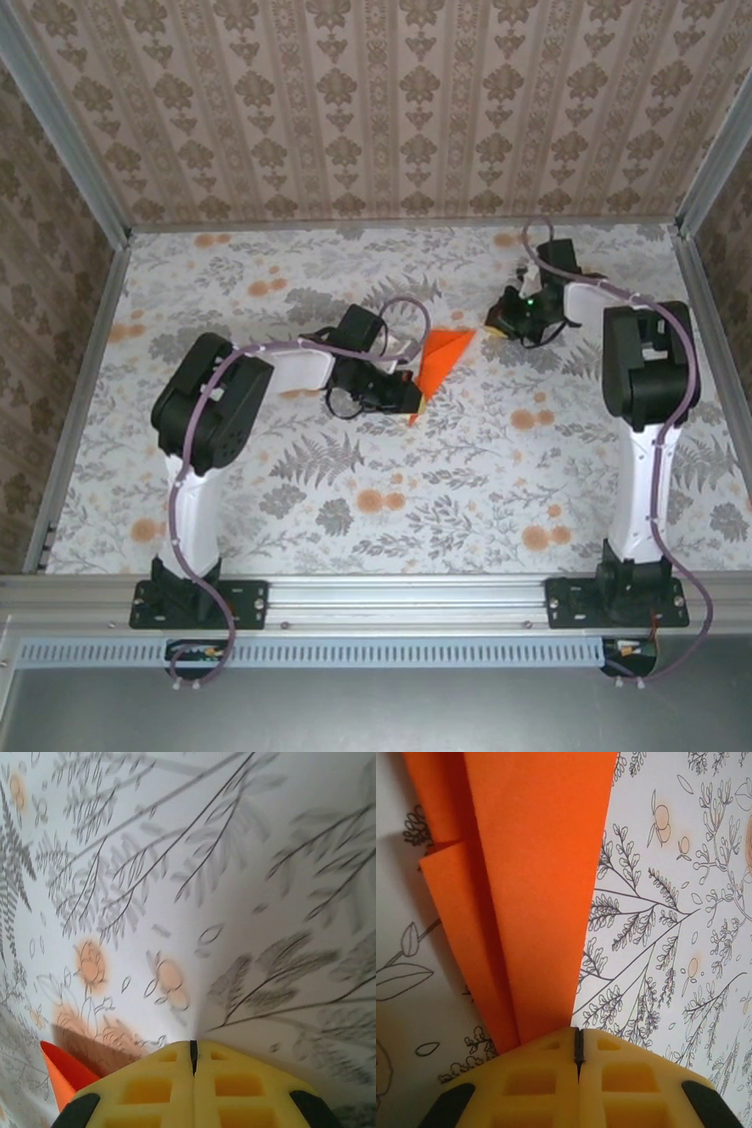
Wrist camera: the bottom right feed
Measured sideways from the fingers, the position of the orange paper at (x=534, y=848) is 0.9 cm to the left.
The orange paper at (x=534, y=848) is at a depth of 6.6 cm.
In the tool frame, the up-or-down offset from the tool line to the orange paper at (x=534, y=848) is 5.7 cm up.
